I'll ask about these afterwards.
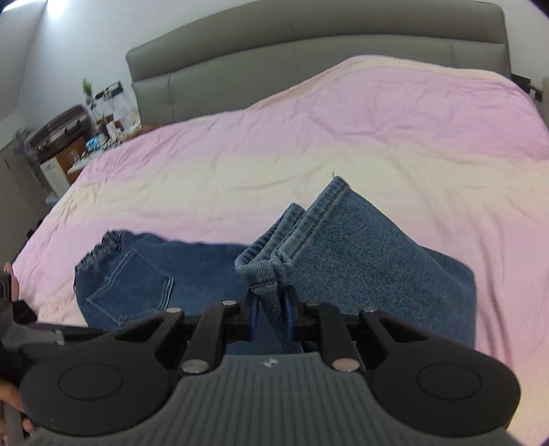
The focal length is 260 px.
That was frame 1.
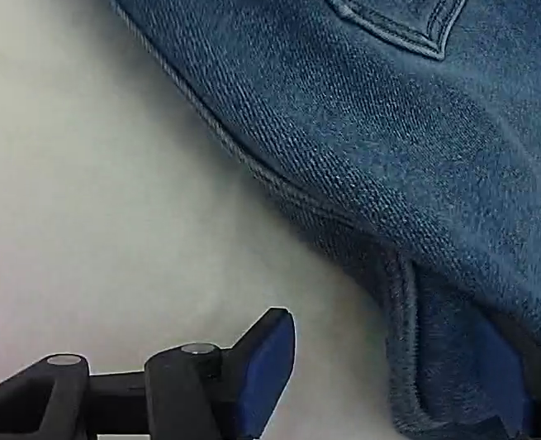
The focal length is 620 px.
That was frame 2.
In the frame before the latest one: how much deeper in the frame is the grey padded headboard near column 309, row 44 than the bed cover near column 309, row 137 19.6 centimeters
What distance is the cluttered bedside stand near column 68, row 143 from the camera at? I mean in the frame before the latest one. 136.4 centimeters
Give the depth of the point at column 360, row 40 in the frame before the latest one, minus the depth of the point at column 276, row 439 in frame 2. 59.6 centimeters
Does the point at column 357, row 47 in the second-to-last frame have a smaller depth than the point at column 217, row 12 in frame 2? no
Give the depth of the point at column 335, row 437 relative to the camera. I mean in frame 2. 17.1 centimeters
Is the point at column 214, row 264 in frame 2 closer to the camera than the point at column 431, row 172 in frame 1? yes
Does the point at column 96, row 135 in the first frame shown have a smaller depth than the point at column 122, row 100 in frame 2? no
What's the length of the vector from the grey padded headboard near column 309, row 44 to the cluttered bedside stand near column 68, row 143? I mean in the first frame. 176.5 centimeters
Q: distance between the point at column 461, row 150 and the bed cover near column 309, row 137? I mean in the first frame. 40.0 centimeters
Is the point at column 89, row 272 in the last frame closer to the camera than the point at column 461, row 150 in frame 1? yes
